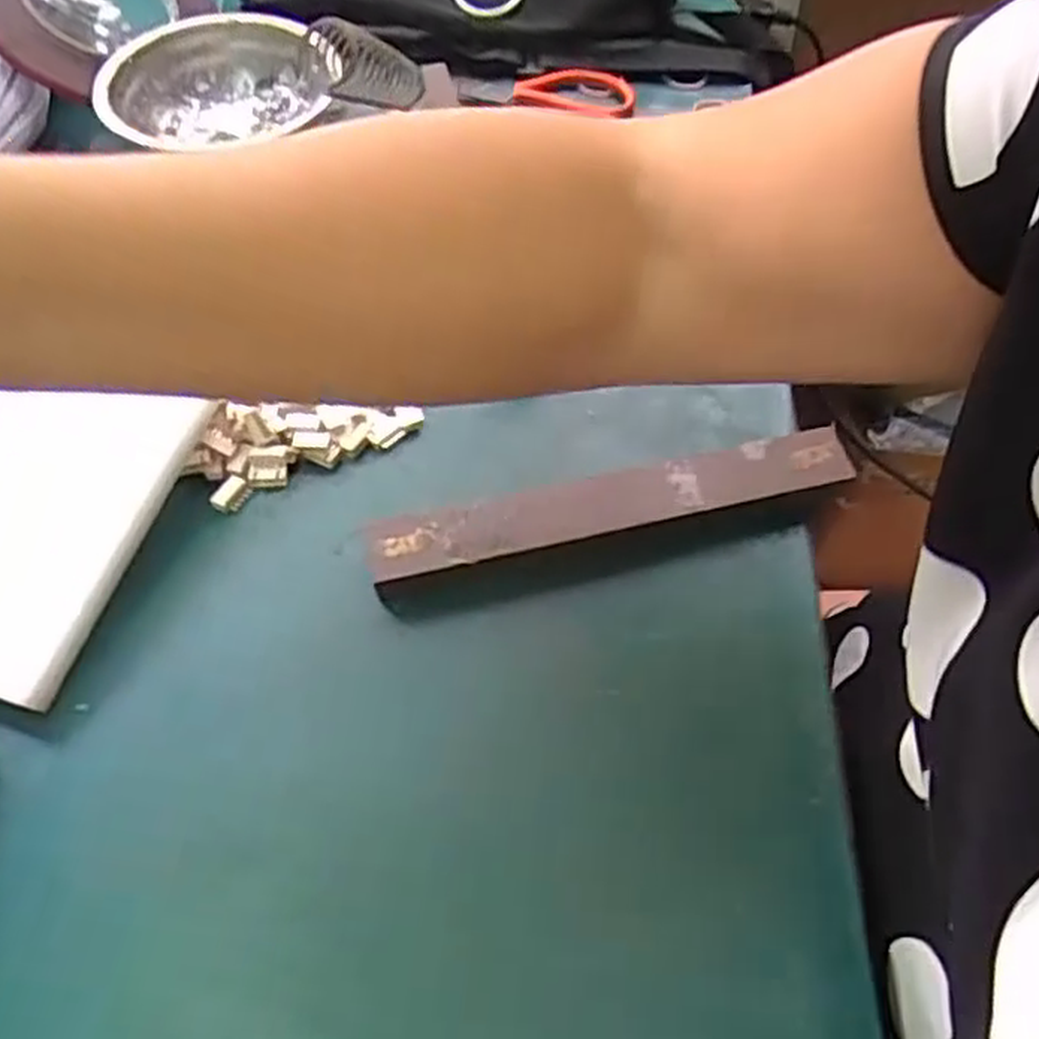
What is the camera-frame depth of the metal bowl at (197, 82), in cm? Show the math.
Opposite edges: (91, 105), (327, 66)
Actual span across the line of sight ≈ 13.7 cm
Span in the image = √((327 - 91)² + (105 - 66)²) = 239 px
Focal length ≈ 910 px
Depth = focal length · actual span / span in the image = 910 · 13.7 / 239 = 52.2 cm
